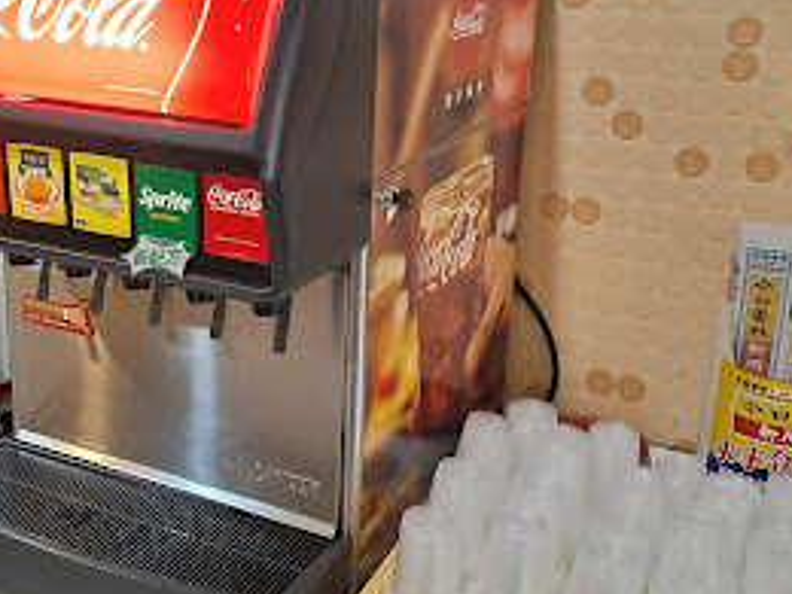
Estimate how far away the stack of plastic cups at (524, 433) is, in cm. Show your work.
Edge pixels: (518, 399), (518, 468)
True size: about 8.6 cm
Size in pixels = 468 - 399 = 69 px
Focal length: about 1140 px
Distance from the camera = focal length * true size / size in pixels = 1140 * 8.6 / 69 = 142.1 cm
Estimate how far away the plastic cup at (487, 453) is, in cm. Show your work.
Edge pixels: (499, 414), (499, 485)
True size: about 8.5 cm
Size in pixels = 485 - 414 = 71 px
Distance from the camera = focal length * true size / size in pixels = 1140 * 8.5 / 71 = 136.5 cm
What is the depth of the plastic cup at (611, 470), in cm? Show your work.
Edge pixels: (598, 421), (600, 511)
True size: about 10.8 cm
Size in pixels = sqrt((600 - 598)^2 + (511 - 421)^2) = 90 px
Distance from the camera = focal length * true size / size in pixels = 1140 * 10.8 / 90 = 136.8 cm
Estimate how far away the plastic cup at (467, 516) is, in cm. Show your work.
Edge pixels: (455, 456), (468, 579)
True size: about 13.7 cm
Size in pixels = sqrt((468 - 455)^2 + (579 - 456)^2) = 124 px
Distance from the camera = focal length * true size / size in pixels = 1140 * 13.7 / 124 = 126.0 cm
